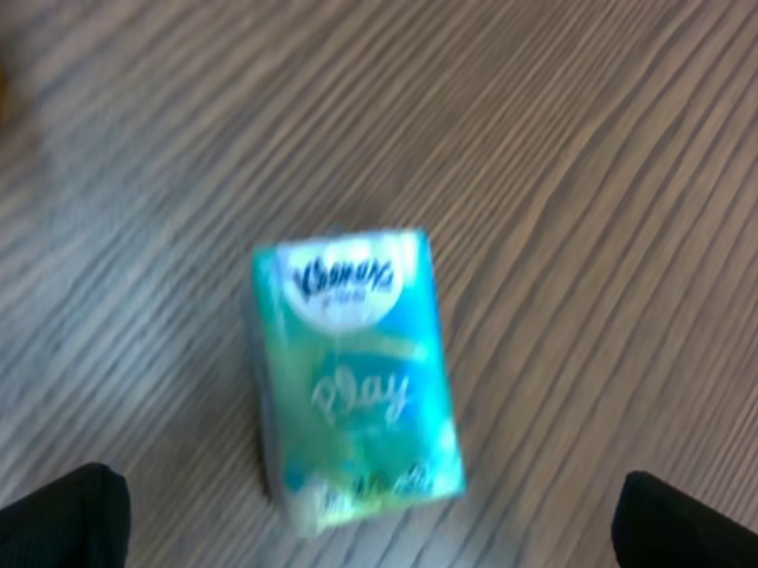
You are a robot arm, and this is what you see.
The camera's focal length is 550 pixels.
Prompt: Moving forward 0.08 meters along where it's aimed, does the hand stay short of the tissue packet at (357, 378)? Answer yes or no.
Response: no

